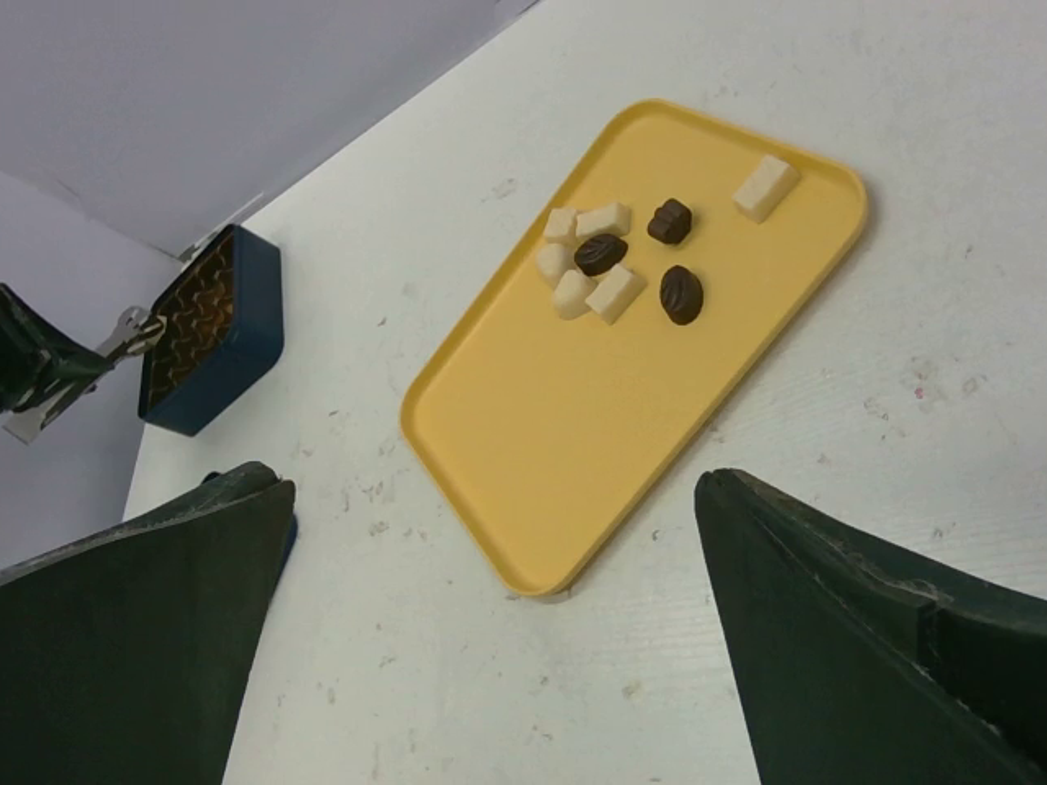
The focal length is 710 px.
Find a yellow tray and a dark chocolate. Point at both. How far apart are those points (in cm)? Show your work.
Yellow tray: at (558, 408), depth ≈ 46.7 cm
Dark chocolate: at (679, 290), depth ≈ 41.9 cm
Difference in the image plane ≈ 9.8 cm
Depth difference = 46.7 - 41.9 = 4.8 cm
Distance = sqrt(difference in the image plane^2 + depth difference^2) = sqrt(9.8^2 + 4.8^2) = 10.9 cm
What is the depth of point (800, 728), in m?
0.101
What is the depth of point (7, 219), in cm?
88.8
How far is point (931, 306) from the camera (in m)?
0.338
